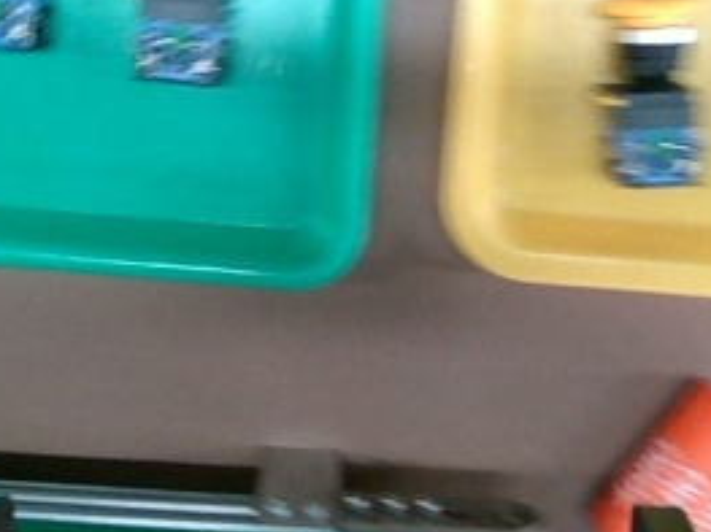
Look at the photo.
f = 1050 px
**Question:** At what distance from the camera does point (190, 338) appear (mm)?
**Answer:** 479 mm

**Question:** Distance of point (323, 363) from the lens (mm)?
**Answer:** 480 mm

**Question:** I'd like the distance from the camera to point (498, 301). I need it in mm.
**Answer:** 470 mm

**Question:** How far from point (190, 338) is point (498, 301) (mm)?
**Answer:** 139 mm

